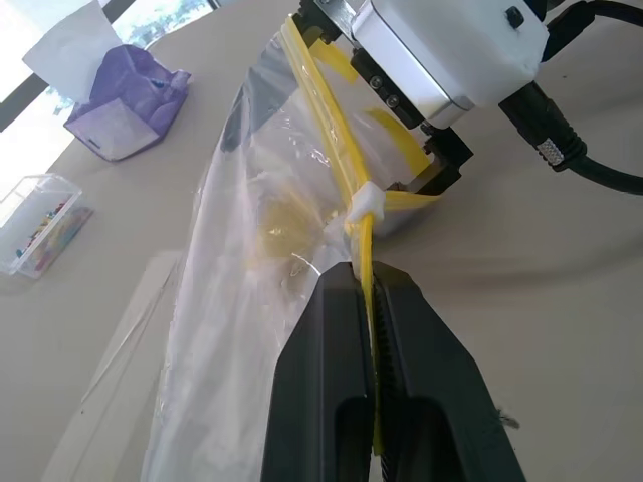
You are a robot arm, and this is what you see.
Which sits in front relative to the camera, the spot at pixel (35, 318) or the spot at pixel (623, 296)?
spot at pixel (623, 296)
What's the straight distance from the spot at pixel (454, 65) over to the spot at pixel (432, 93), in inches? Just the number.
0.4
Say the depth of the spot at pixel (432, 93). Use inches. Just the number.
4.2
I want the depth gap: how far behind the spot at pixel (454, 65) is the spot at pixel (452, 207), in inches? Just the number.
3.6
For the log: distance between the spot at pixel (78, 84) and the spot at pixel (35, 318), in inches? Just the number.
9.3
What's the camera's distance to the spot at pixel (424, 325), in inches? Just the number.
2.7
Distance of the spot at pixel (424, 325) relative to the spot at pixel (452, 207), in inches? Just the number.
5.2
